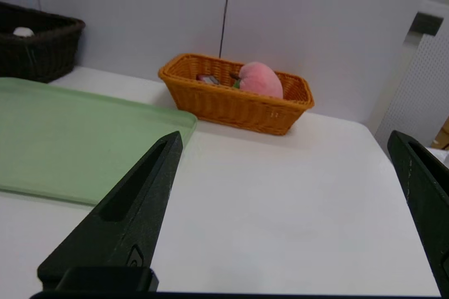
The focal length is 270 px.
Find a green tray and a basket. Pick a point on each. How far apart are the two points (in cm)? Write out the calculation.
Green tray: at (72, 136), depth ≈ 40.7 cm
Basket: at (228, 106), depth ≈ 50.8 cm
Offset across the image ≈ 23.2 cm
Depth offset = 50.8 - 40.7 = 10.1 cm
Total distance = sqrt(offset across the image^2 + depth offset^2) = sqrt(23.2^2 + 10.1^2) = 25.3 cm
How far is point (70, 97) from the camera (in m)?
0.510
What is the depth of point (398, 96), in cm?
142.0
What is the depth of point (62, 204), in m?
0.297
